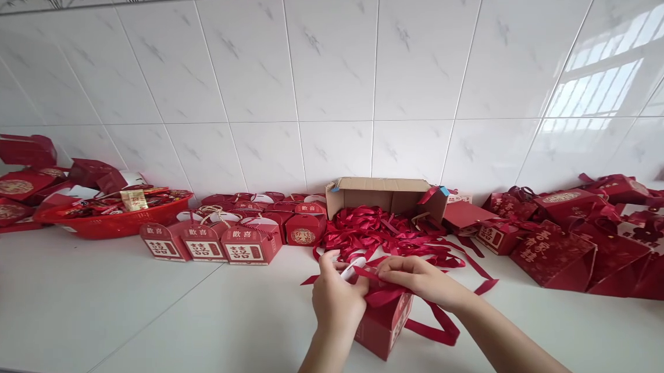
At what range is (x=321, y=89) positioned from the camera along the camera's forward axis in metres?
0.606

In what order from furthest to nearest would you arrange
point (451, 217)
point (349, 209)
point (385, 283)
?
1. point (349, 209)
2. point (451, 217)
3. point (385, 283)

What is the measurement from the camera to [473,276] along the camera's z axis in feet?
1.179

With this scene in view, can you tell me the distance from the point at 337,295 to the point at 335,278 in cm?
2.5

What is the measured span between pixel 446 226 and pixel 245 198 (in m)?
0.732

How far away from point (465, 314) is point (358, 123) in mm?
650

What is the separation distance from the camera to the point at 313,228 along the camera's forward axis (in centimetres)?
49.8

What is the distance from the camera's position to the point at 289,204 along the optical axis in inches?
24.58

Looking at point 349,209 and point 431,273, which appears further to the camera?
point 349,209

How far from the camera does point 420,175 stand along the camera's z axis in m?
0.646

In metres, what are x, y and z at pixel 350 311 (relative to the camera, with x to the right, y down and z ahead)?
(0.021, 0.196, 0.203)

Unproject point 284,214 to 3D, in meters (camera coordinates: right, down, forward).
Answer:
(-0.148, 0.118, 0.599)

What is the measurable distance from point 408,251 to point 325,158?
493 millimetres

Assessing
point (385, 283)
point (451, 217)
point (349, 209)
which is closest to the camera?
point (385, 283)

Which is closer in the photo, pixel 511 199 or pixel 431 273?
pixel 431 273

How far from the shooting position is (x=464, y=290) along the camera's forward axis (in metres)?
0.187

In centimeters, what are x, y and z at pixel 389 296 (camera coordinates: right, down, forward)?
(6.8, 17.7, 20.4)

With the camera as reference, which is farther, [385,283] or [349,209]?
[349,209]

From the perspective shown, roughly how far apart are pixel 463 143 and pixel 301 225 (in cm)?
62.4

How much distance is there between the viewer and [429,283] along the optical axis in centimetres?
19.4

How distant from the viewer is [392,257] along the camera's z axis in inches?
10.37

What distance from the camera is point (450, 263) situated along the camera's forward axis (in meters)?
0.381

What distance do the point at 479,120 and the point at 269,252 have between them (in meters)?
0.789
